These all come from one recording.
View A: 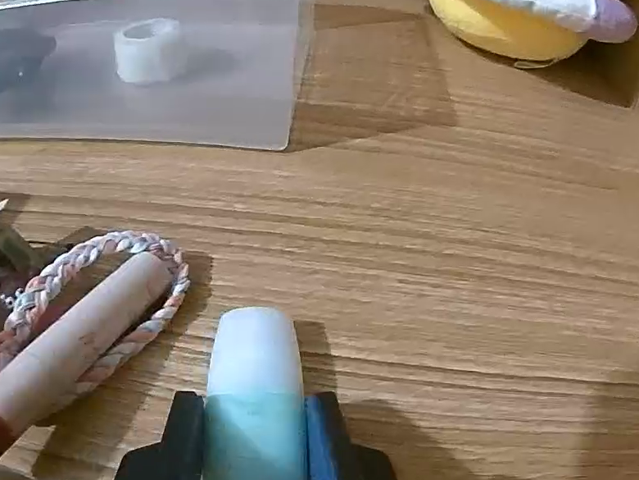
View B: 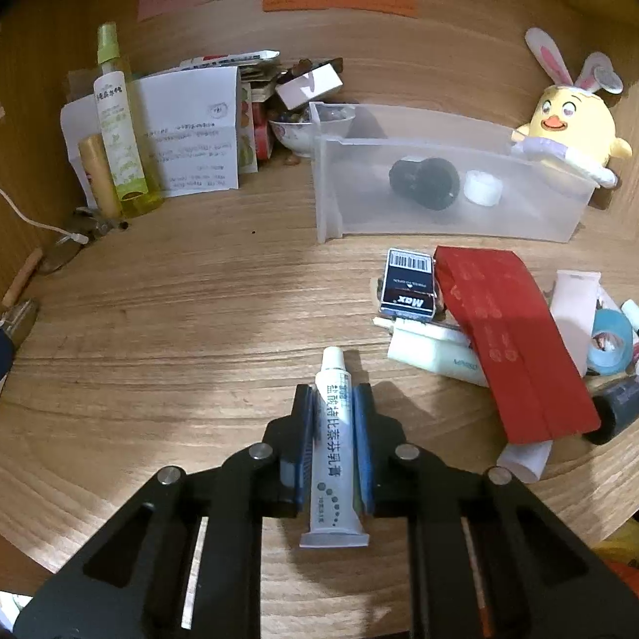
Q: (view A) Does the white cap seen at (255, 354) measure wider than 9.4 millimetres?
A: Yes
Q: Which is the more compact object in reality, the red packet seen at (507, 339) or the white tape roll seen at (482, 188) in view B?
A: The white tape roll
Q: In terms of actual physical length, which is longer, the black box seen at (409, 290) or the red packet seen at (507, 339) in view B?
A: The red packet
